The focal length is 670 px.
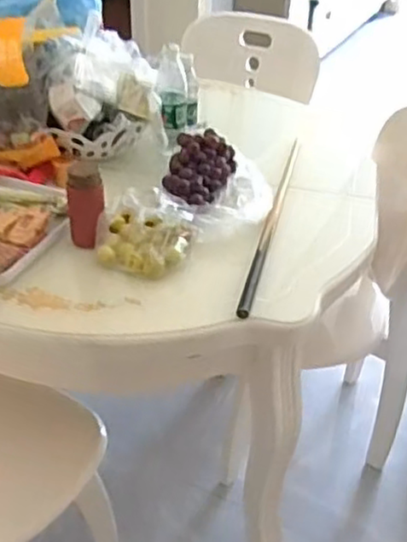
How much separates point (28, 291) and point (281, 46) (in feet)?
3.83

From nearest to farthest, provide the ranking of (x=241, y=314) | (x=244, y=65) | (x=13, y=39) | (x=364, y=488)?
(x=241, y=314) → (x=13, y=39) → (x=364, y=488) → (x=244, y=65)

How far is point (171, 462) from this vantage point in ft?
5.39

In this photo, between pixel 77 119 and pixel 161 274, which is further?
pixel 77 119

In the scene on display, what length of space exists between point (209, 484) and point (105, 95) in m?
0.93

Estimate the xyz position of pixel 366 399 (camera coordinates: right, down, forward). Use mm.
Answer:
(460, 362, 1884)

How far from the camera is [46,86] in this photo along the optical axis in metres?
1.23

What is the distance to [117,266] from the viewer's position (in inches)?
42.63

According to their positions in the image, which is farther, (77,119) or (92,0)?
(92,0)

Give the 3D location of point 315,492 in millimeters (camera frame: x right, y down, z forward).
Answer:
(311, 616, 1862)

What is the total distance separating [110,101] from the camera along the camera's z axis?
4.201ft

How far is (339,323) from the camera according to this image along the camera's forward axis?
1.73 meters

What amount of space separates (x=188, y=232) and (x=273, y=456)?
0.45 metres

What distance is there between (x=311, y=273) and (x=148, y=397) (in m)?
0.73

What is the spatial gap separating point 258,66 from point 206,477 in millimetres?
1123

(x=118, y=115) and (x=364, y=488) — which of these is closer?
(x=118, y=115)

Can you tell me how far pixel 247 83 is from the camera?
75.03 inches

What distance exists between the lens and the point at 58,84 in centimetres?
122.9

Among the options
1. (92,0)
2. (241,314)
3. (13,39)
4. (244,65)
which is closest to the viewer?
(241,314)

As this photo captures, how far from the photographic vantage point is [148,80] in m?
1.35

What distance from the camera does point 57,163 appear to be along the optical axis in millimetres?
1283

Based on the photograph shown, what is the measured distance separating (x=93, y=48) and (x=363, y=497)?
4.011 feet

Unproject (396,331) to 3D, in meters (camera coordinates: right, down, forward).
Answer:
(0.422, 0.133, 1.457)
